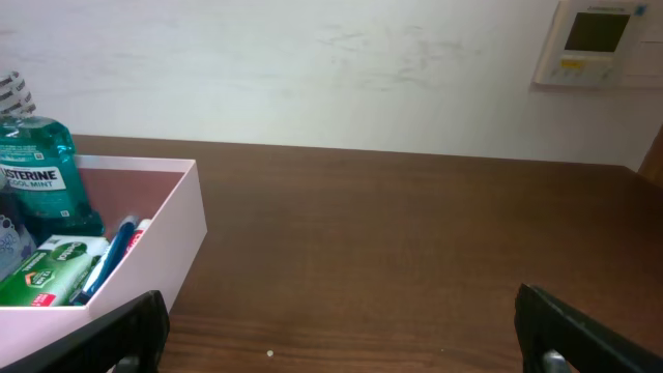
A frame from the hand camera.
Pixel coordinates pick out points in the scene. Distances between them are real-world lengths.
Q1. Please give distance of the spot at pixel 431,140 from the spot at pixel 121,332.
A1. 59.4 centimetres.

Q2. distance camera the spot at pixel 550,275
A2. 35.8 centimetres.

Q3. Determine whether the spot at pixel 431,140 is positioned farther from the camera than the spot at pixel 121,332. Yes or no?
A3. Yes.

